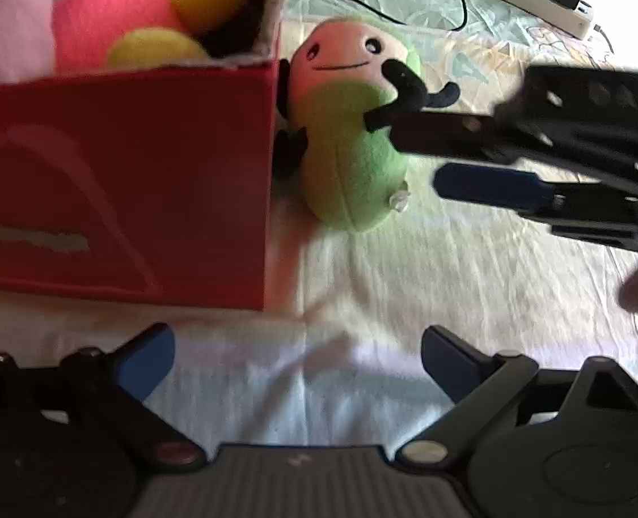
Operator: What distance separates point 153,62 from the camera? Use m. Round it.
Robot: The depth is 0.10 m.
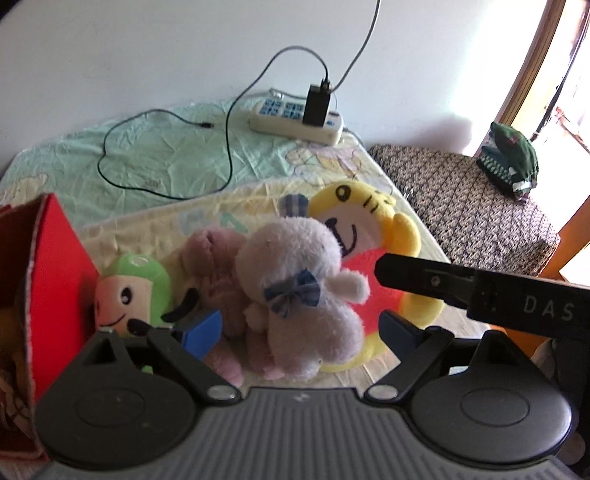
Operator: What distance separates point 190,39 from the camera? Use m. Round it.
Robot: The depth is 0.38 m.
